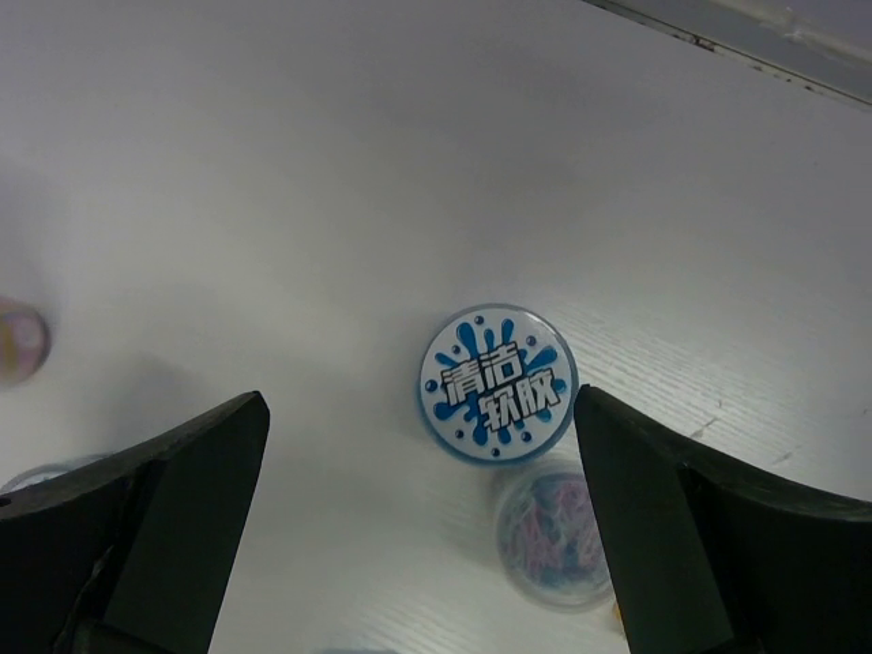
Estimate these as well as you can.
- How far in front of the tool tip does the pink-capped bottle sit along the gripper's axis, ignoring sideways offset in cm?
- About 8.8 cm
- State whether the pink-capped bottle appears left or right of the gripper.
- Left
